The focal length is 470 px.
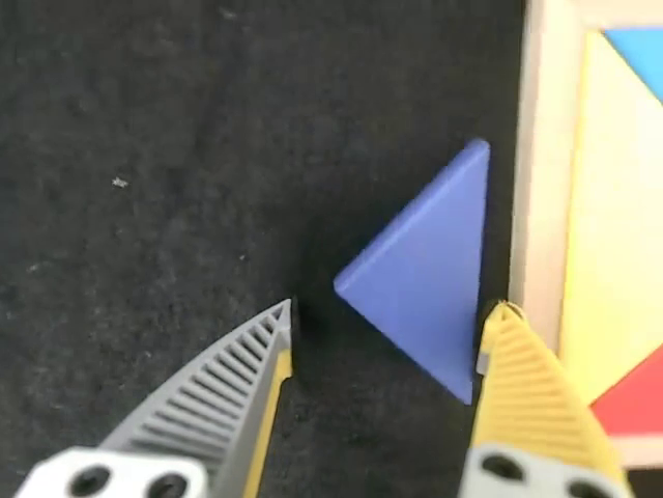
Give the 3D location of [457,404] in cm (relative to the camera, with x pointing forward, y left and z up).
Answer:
(12.5, -3.6, -4.3)

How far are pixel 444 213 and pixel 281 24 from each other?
55 mm

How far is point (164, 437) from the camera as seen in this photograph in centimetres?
8.2

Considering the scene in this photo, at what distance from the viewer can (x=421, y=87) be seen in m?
0.11

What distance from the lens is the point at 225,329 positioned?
0.393 ft

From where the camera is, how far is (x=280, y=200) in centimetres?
11.2

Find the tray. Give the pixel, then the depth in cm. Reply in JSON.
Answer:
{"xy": [534, 156], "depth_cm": 10.4}

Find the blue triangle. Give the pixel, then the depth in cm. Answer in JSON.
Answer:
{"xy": [430, 274], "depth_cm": 11.0}

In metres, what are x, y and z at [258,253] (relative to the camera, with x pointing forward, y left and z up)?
(0.115, 0.015, -0.003)

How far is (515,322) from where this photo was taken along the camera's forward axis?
0.367 ft

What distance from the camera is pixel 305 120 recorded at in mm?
108

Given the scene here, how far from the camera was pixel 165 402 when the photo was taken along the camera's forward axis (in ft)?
0.29

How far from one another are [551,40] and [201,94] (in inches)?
2.98

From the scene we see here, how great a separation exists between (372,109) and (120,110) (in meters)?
0.06

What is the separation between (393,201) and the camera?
113 mm

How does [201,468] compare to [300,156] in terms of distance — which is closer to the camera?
[201,468]

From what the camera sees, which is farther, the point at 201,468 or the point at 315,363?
the point at 315,363

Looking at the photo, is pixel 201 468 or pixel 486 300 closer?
pixel 201 468

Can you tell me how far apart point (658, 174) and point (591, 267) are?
25 mm
